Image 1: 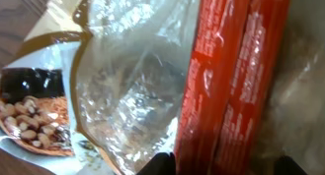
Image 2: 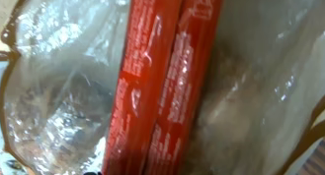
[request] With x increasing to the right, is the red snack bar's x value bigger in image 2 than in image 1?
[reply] no
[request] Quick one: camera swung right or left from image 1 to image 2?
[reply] right
